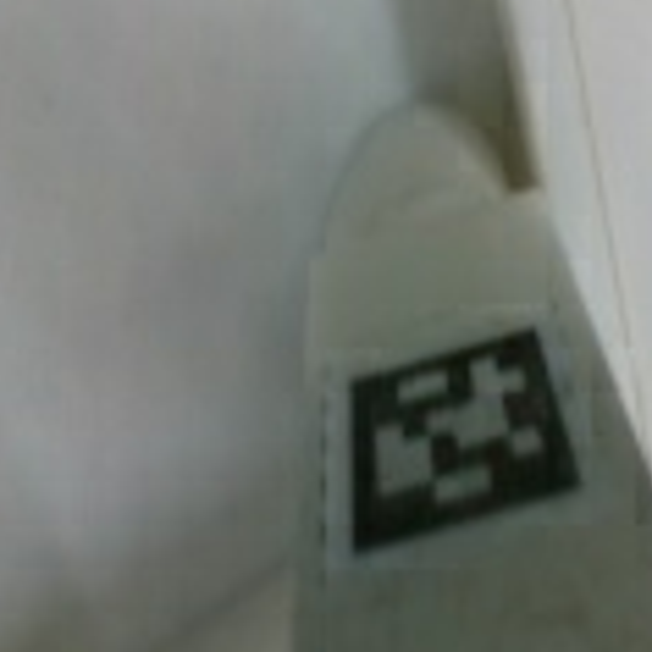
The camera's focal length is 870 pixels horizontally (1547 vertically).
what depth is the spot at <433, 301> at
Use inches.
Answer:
Maybe 4.0 inches.
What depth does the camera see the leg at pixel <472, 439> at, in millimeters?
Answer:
Depth: 85 millimeters.
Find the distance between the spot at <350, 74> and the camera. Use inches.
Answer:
Roughly 5.5 inches.
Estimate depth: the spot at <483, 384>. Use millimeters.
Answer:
Somewhere near 91 millimeters.
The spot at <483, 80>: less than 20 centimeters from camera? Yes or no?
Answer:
yes
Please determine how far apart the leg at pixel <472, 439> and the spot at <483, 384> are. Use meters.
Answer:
It's about 0.007 meters.
